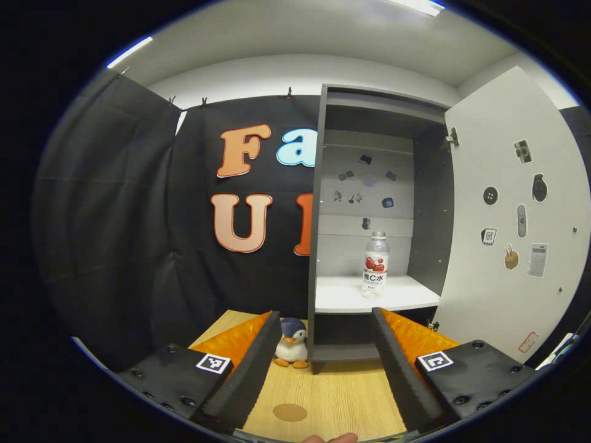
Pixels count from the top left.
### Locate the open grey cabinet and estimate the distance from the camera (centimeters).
(317, 215), 40.0 cm

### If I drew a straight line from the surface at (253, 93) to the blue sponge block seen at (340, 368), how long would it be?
No blue sponge block in view, so I can't say.

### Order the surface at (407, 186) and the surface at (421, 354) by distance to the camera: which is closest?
Should be the surface at (421, 354).

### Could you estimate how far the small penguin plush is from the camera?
The camera is 51.2 cm from the small penguin plush.

